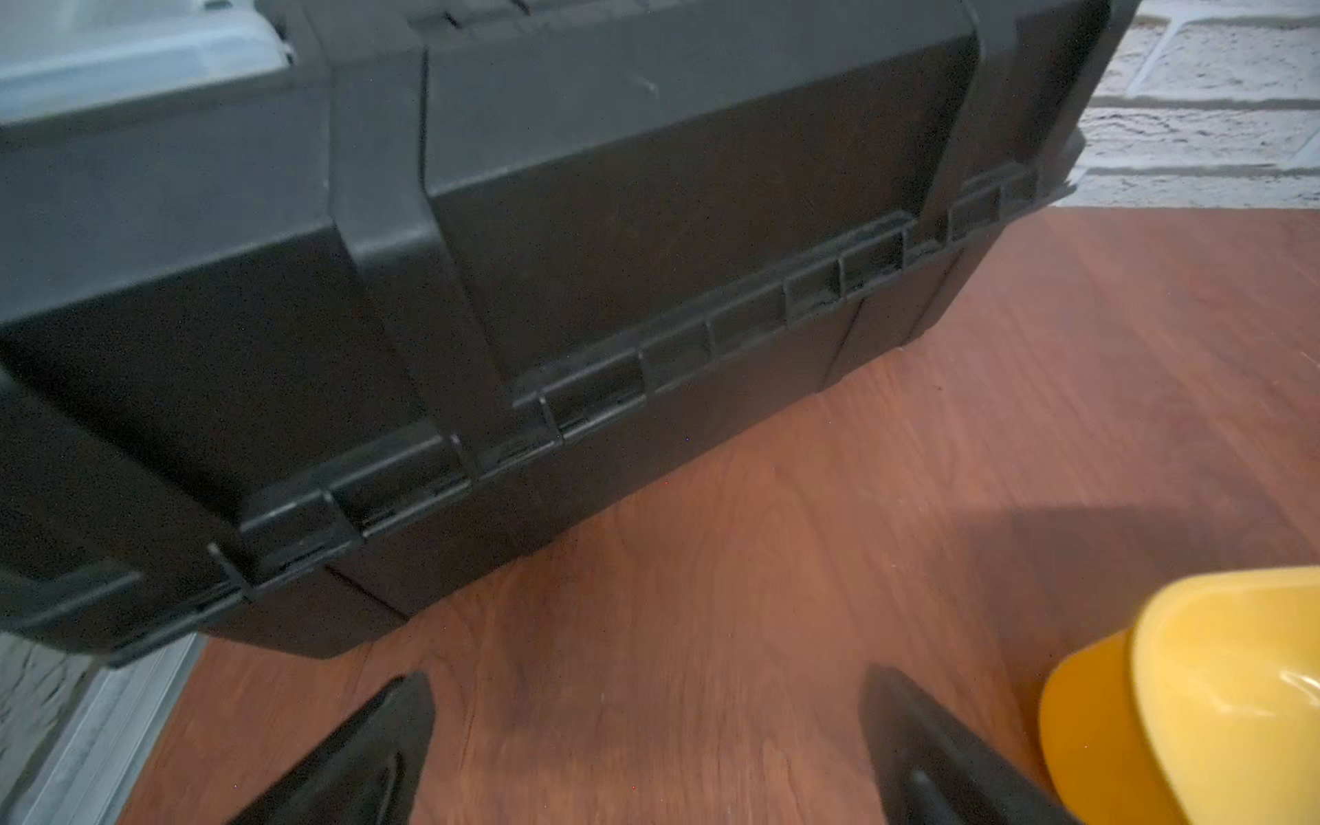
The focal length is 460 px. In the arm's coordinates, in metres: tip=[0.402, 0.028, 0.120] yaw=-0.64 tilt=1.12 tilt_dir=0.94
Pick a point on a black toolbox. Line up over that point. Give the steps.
Black toolbox: at (405, 287)
Going straight down, the gripper lands at: (657, 739)
Offset right in the picture ≈ -0.049 m
Offset up in the picture ≈ 0.059 m
Picture right, in the arm's axes = (cos(yaw), sin(yaw)) = (cos(-0.64), sin(-0.64)) = (0.802, -0.597)
Picture up, in the arm's axes = (-sin(yaw), cos(yaw)) = (0.597, 0.802)
Move = offset right * picture right + offset up * picture up = -0.049 * (0.802, -0.597) + 0.059 * (0.597, 0.802) = (-0.004, 0.077) m
Goal = tip + move = (0.402, 0.028) + (-0.004, 0.077) = (0.398, 0.105) m
Length of the move = sqrt((-0.004)^2 + 0.077^2) = 0.077 m
Lined up before moving (within 0.02 m)? 0.077 >= 0.02, so no
